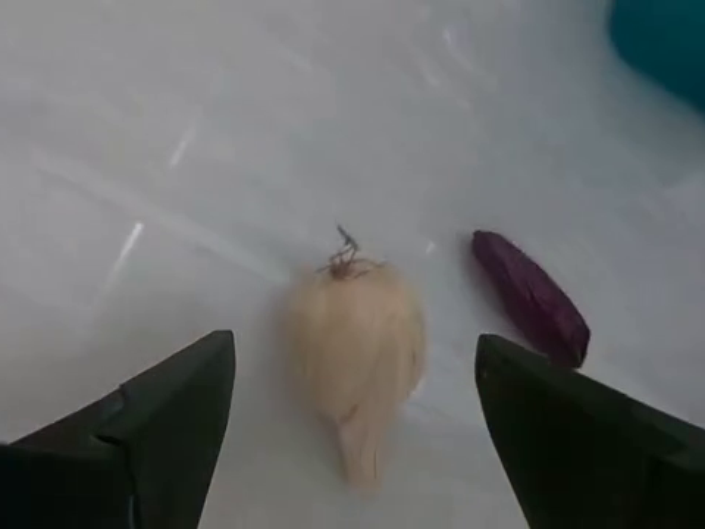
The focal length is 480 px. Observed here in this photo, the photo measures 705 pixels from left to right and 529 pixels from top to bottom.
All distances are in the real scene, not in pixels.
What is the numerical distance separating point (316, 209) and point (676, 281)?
171mm

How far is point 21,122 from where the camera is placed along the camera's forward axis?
13.1cm

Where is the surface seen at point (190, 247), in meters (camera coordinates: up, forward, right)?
(0.005, 0.145, -0.051)

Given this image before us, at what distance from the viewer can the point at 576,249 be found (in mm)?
204

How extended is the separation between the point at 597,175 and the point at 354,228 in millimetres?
119

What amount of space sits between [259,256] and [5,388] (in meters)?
0.080

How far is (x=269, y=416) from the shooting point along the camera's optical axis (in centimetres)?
14.7

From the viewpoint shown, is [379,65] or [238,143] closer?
[238,143]

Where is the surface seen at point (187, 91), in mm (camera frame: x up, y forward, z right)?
(57, 151, -54)

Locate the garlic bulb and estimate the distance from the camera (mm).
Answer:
(356, 353), 122 mm

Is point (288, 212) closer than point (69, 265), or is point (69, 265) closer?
point (69, 265)

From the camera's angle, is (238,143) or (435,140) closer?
(238,143)

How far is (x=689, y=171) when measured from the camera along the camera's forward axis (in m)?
0.238

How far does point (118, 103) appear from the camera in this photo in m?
0.142

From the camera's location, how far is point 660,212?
0.227 m

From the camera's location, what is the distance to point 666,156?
0.233 m

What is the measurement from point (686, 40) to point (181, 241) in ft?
0.687

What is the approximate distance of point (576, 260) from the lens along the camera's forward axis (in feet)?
0.668
